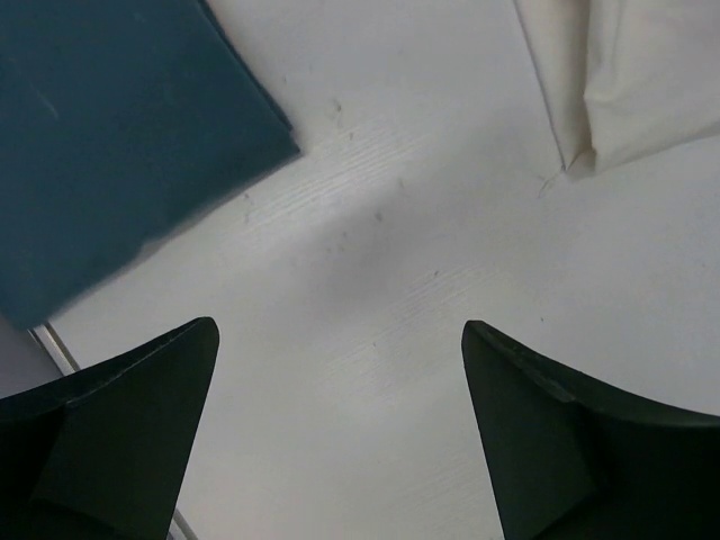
From the camera's viewpoint, the farther of the spot at pixel <507, 450> and the spot at pixel <638, 90> is the spot at pixel <638, 90>.
The distance separating the spot at pixel <317, 174> and the spot at pixel <537, 104> is roughly 6.8 inches.
Of the spot at pixel <128, 330> and the spot at pixel <33, 111>, the camera is closer to the spot at pixel <33, 111>.
The camera is separated from the spot at pixel <317, 174> by 13.3 inches.
The depth at the spot at pixel <537, 104> is 12.8 inches.
The camera is separated from the spot at pixel <377, 176> by 13.2 inches.
